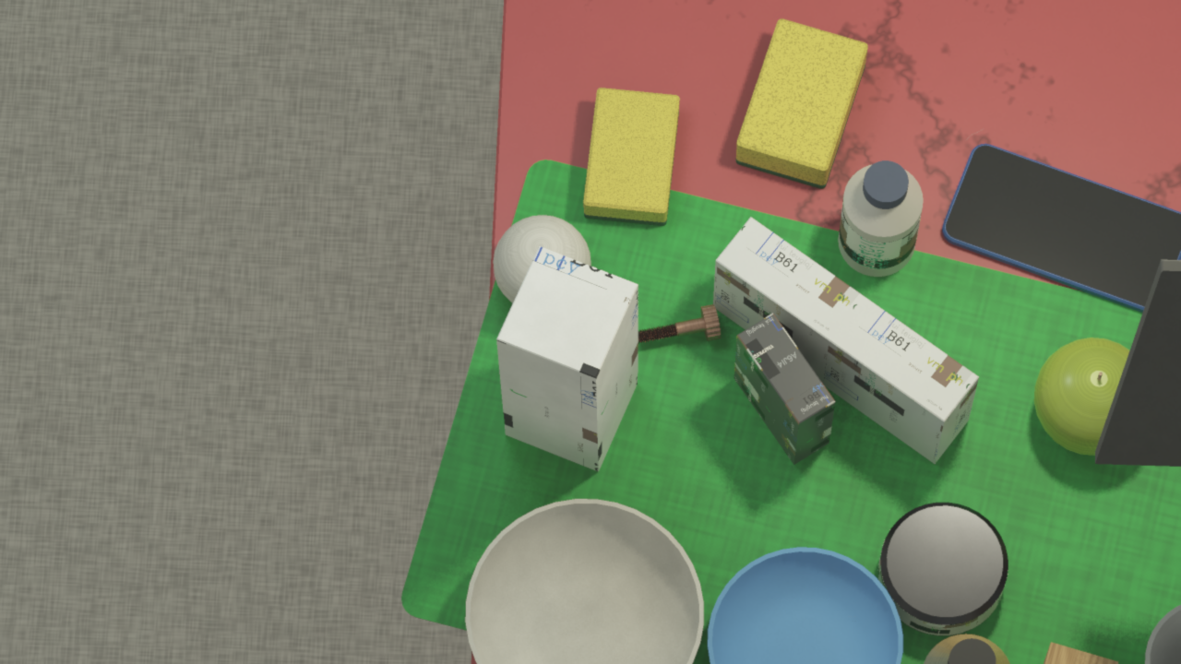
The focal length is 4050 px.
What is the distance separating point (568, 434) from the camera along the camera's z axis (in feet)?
8.845

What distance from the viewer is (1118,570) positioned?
271.8 cm

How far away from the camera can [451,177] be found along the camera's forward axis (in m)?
3.834

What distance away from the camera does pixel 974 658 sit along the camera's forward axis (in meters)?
2.558

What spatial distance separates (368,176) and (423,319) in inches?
6.07

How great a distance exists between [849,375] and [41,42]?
55.13 inches

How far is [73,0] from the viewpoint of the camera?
3901 millimetres

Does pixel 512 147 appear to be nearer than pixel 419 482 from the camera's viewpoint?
Yes

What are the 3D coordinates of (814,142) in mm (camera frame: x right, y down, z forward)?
(154, -130, 2788)

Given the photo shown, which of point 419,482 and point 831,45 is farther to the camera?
point 419,482

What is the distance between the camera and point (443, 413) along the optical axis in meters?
3.754

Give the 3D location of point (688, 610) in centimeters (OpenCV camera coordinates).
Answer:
(6.5, 18.4, 268.6)

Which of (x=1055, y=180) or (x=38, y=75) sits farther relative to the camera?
(x=38, y=75)

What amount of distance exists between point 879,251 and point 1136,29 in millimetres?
269

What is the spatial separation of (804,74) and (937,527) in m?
0.339

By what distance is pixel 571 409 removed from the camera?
8.670ft

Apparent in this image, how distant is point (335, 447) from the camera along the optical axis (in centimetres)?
374.3
